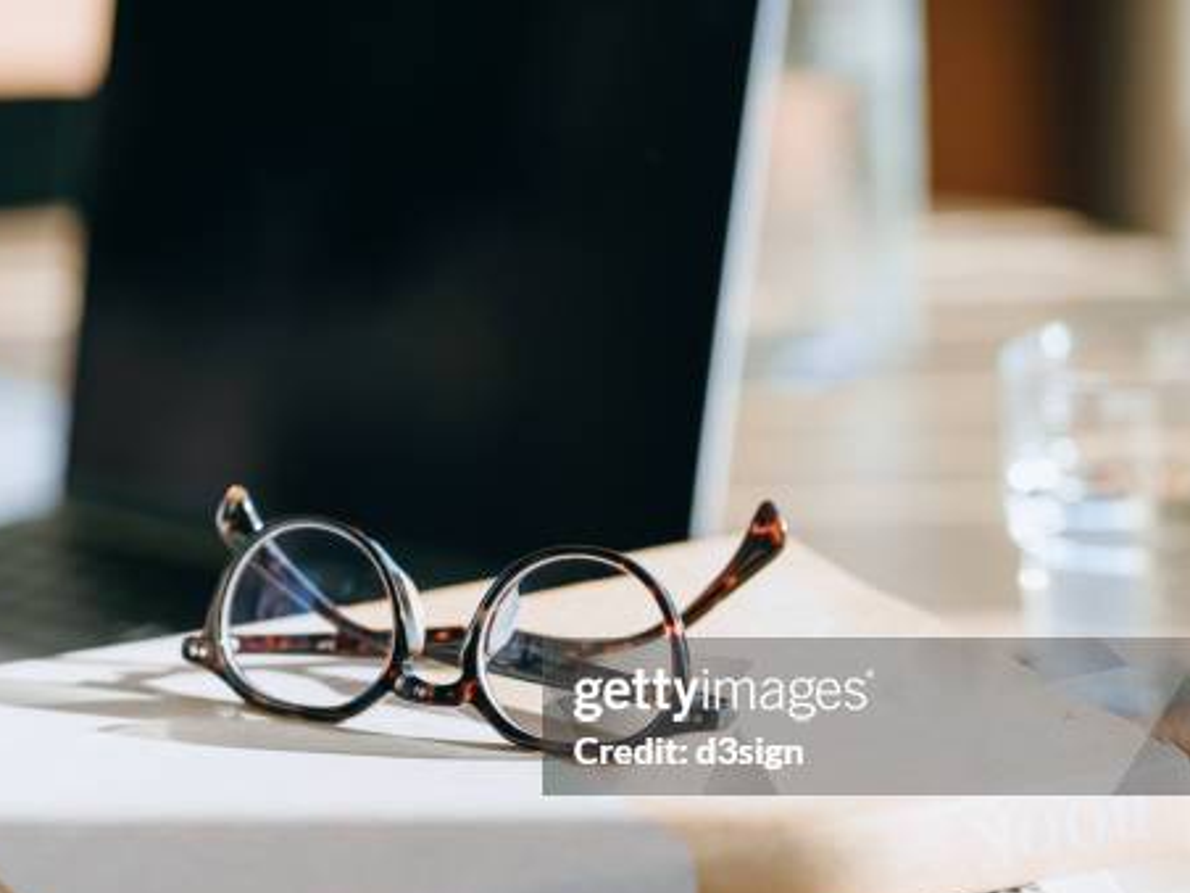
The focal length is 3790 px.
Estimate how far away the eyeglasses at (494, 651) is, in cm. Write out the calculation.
Edge pixels: (217, 531), (786, 546)
True size ≈ 13.8 cm
Size in pixels = sqrt((786 - 217)^2 + (546 - 531)^2) = 569 px
Distance from the camera = focal length * true size / size in pixels = 3790 * 13.8 / 569 = 91.9 cm
